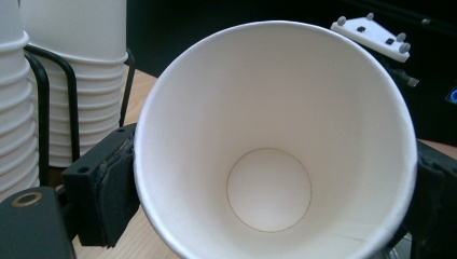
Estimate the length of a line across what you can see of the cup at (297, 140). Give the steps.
Actual span ~ 8.4 cm
Endpoints: (135, 140), (416, 140)
Span in the image = 416 - 135 = 281 px
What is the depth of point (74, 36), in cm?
18.2
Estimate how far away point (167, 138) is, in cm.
8.6
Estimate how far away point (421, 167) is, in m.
0.064
